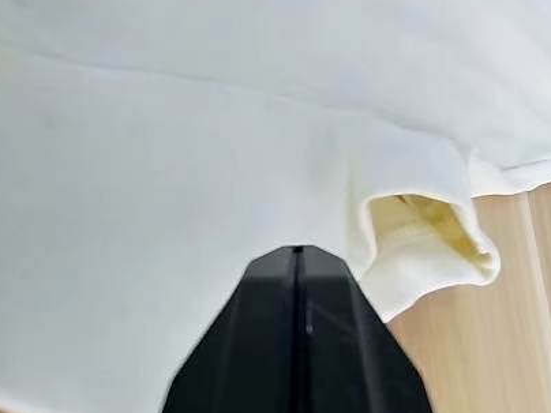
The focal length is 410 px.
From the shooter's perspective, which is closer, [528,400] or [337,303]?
[337,303]

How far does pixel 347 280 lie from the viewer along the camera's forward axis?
73 millimetres

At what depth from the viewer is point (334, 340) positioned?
63mm

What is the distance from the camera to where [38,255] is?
10.9 cm

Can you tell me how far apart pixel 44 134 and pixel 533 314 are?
8.82 inches

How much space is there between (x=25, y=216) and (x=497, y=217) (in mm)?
201

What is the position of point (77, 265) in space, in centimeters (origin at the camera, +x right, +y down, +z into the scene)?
(-5.5, 1.6, 11.2)

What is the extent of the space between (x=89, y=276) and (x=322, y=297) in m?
0.074

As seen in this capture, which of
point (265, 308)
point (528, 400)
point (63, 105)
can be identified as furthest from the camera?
point (528, 400)

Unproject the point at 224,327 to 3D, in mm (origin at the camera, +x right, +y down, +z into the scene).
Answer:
(-8, 19, 65)

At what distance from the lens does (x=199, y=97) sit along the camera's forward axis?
5.38 inches

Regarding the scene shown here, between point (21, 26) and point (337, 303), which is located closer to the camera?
point (337, 303)

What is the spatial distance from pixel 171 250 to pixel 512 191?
0.179 m

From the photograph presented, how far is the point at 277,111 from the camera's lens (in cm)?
14.8

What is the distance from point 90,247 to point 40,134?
3.5cm

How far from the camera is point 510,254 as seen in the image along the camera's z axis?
0.206 metres

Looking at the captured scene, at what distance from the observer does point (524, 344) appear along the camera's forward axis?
197mm

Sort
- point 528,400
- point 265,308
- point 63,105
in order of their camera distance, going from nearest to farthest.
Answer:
point 265,308
point 63,105
point 528,400

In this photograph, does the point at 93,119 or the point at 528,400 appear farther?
the point at 528,400

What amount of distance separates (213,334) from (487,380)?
16.1 cm

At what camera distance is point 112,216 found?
119mm

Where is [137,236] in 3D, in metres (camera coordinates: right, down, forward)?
(-0.041, 0.009, 0.120)

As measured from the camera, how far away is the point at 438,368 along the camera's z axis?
0.165 m
